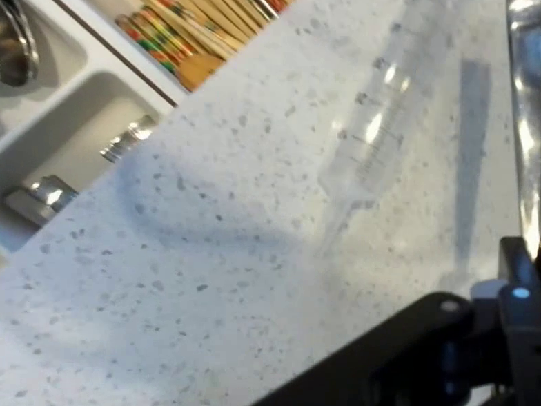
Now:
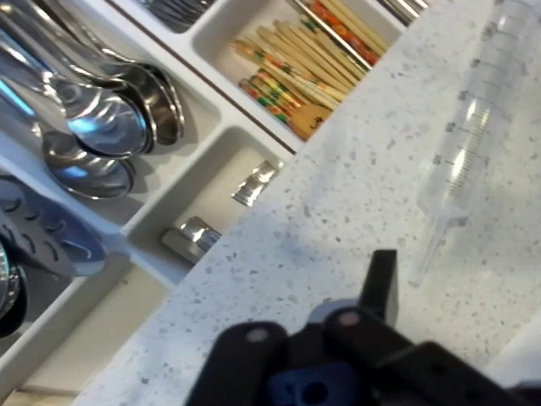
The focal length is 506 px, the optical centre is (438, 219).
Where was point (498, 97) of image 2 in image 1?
[419, 69]
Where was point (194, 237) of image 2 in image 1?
[48, 199]
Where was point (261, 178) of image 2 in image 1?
[139, 135]
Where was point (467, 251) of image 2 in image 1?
[373, 238]
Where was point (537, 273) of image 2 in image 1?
[449, 264]
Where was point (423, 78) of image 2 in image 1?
[332, 36]
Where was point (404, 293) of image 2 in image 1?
[297, 280]
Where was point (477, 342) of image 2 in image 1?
hidden
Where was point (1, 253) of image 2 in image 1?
out of view
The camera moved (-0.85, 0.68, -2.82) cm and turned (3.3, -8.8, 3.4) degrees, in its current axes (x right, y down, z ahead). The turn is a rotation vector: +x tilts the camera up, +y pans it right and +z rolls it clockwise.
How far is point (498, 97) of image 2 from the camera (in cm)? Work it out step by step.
Match in image 1: (419, 69)
Lens distortion: small
With the camera's turn undone = (419, 69) rotated by (-3.3, 8.8, -3.4) degrees = (489, 99)
Disparity in x = 489 - 498 = -9 px, too small to triangulate
Estimated depth: about 28.2 cm
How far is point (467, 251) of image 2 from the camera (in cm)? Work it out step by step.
Match in image 1: (373, 238)
Lens distortion: small
With the camera's turn undone = (373, 238) rotated by (-3.3, 8.8, -3.4) degrees = (453, 269)
Disparity in y = 269 - 251 = 18 px
Pixels from centre = 269 - 219 = 50 px
Depth = (focal length * move down - pixels from centre * move ahead) / disparity = (506 * 0.68 - 50 * (-2.82)) / 18 = (344.08 - (-141)) / 18 = 485.08 / 18 = 26.9 cm
